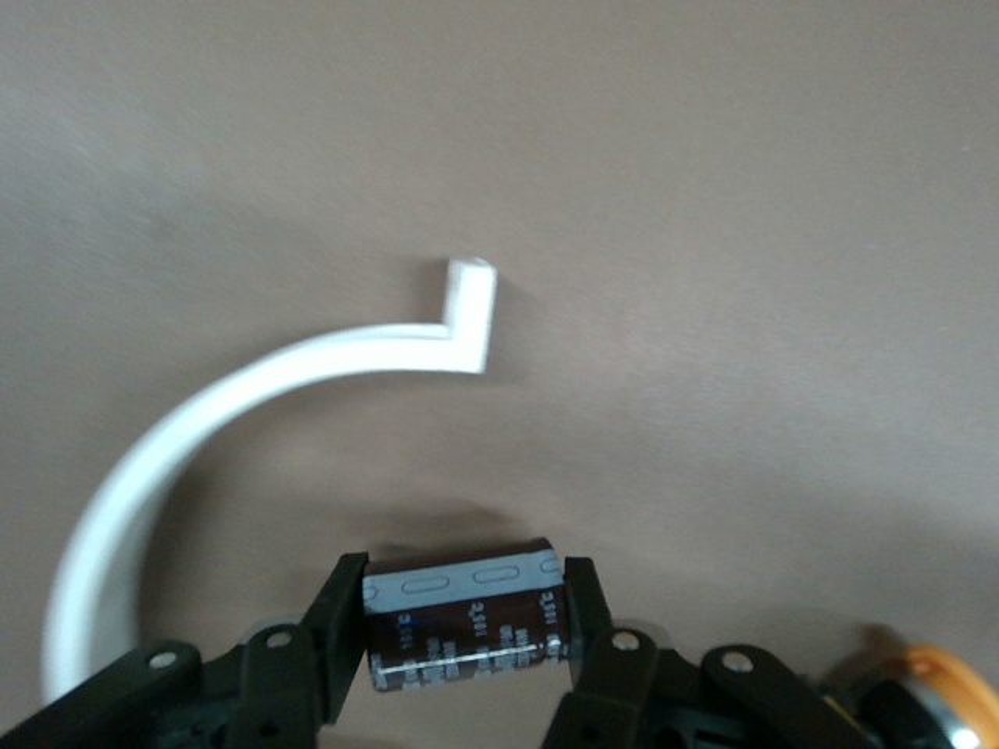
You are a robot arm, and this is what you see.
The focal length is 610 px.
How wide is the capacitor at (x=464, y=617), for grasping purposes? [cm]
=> 2.5 cm
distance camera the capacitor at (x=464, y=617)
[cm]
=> 13.2 cm
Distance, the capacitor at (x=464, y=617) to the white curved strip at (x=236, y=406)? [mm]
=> 67 mm
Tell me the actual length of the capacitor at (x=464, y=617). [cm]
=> 4.4 cm
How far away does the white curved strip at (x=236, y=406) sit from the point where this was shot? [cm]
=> 12.7 cm
